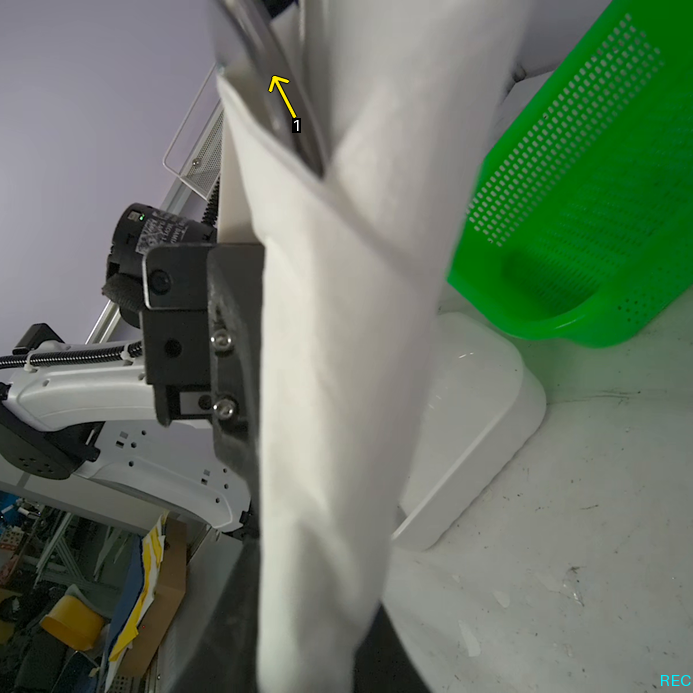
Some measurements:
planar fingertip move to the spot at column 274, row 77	left: 0.2cm, up: 9.3cm
